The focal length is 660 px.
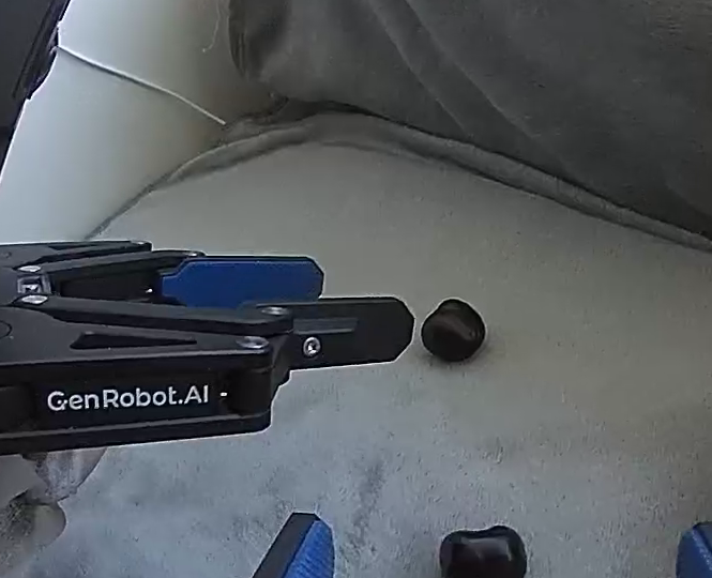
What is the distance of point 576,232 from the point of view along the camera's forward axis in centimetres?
29.7

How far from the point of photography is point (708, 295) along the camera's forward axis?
24.2cm

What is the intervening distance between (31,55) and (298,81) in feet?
1.059

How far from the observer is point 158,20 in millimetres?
438

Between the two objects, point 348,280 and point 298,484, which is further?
point 348,280

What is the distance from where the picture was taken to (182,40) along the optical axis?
45.6 centimetres

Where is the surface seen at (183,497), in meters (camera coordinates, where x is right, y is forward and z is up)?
(-0.068, 0.238, -0.076)

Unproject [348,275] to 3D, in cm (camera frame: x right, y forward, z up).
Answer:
(-0.4, 31.7, 0.6)

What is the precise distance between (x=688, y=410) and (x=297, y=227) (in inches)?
9.16

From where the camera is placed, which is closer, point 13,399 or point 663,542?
point 13,399

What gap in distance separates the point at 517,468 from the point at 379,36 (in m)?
0.265

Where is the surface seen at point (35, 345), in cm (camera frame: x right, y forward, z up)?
(-6.4, 12.0, -0.9)

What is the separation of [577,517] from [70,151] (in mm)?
402

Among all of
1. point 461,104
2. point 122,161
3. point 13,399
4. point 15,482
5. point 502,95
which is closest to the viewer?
point 13,399

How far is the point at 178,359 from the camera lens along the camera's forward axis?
126mm

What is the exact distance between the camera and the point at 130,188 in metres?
0.467

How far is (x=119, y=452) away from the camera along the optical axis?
268mm

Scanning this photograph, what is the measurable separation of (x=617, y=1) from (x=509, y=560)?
20.0cm

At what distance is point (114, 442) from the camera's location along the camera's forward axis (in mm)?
122

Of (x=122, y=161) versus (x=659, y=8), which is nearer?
(x=659, y=8)

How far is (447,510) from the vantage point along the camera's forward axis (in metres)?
0.202

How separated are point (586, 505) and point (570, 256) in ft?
0.425

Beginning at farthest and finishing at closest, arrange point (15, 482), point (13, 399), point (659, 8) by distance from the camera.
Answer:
1. point (659, 8)
2. point (15, 482)
3. point (13, 399)
